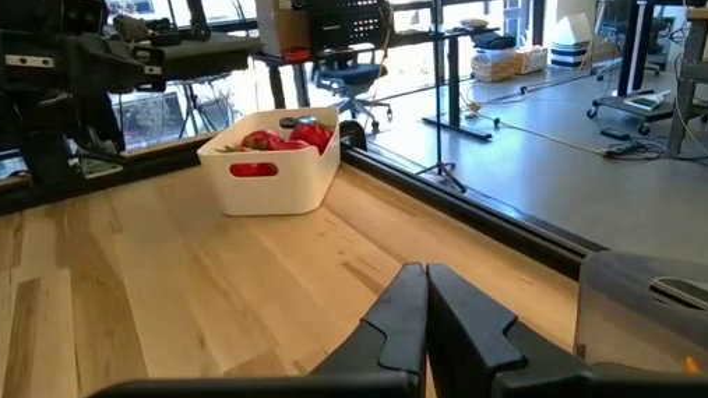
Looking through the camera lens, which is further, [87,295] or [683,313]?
[87,295]

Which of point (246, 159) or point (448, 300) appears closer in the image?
point (448, 300)

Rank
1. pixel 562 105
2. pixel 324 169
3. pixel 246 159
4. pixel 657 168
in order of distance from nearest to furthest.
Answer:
pixel 246 159 → pixel 324 169 → pixel 657 168 → pixel 562 105

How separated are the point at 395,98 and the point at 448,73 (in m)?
0.97

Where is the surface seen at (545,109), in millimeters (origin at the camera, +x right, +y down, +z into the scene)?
(1636, -762, 3755)

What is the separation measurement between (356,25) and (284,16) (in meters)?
0.39

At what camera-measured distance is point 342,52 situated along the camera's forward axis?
8.199 feet

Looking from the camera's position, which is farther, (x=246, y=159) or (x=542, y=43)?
(x=542, y=43)

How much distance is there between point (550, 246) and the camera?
1.279ft

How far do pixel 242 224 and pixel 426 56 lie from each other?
4.07 metres

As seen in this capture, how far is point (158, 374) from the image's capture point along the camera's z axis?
13.01 inches

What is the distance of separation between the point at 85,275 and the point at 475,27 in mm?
2915

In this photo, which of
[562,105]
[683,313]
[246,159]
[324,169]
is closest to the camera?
[683,313]

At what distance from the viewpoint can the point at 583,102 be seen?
3859 mm

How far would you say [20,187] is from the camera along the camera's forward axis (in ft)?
2.19

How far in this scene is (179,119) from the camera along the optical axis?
10.931 ft

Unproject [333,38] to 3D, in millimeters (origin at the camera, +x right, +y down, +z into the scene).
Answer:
(-107, -861, 2453)

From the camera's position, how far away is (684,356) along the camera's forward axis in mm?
228

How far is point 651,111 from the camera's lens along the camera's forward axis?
3.10m

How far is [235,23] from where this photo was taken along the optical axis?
11.330 ft

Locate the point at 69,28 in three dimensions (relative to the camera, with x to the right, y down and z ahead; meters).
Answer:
(-0.316, -0.190, 0.528)

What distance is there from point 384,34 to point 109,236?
7.397ft

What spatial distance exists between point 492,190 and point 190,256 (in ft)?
7.40
